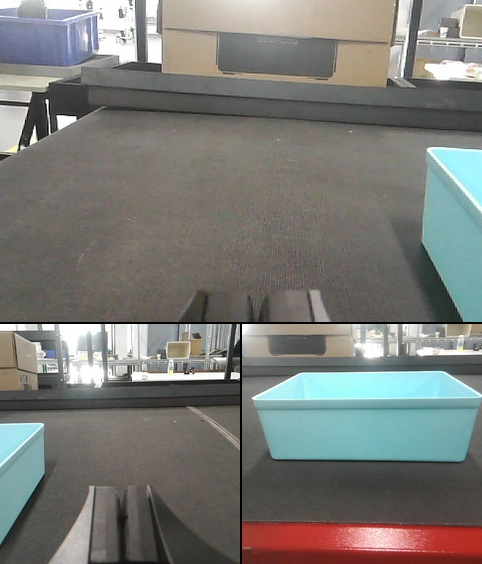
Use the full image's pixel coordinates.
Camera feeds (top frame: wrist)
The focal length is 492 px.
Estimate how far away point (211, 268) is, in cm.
43.9
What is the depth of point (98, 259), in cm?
44.4
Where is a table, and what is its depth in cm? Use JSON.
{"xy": [13, 82], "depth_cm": 131.1}
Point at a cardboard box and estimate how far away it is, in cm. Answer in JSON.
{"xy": [279, 21], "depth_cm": 93.0}
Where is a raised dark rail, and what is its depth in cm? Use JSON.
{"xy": [318, 100], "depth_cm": 94.8}
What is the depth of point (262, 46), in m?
0.943
